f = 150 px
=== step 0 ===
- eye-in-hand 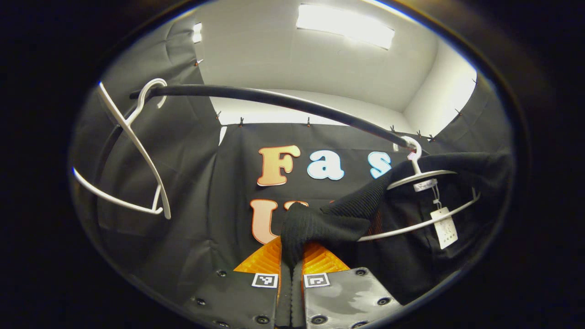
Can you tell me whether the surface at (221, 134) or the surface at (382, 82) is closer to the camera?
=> The surface at (221, 134) is nearer.
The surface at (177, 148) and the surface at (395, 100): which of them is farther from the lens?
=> The surface at (395, 100) is the farther one.
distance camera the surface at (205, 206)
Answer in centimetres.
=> The surface at (205, 206) sits about 70.6 cm away.
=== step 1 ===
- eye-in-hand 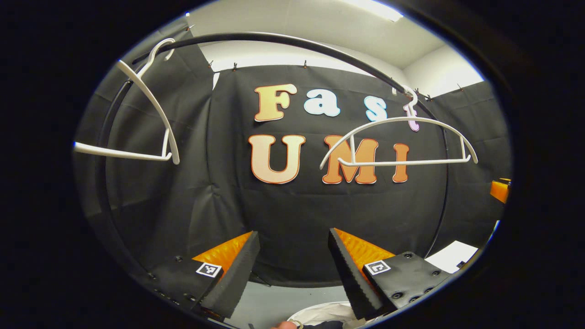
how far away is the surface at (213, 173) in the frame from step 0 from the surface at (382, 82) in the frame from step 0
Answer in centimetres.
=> My estimate is 221.3 cm.
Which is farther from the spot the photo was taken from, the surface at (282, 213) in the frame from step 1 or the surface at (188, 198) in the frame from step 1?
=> The surface at (282, 213) in the frame from step 1 lies farther out.
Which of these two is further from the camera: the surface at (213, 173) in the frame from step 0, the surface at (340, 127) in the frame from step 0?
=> The surface at (340, 127) in the frame from step 0 is deeper.
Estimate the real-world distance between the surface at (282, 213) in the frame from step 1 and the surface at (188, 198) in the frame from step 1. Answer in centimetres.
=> I get 55.2 cm.
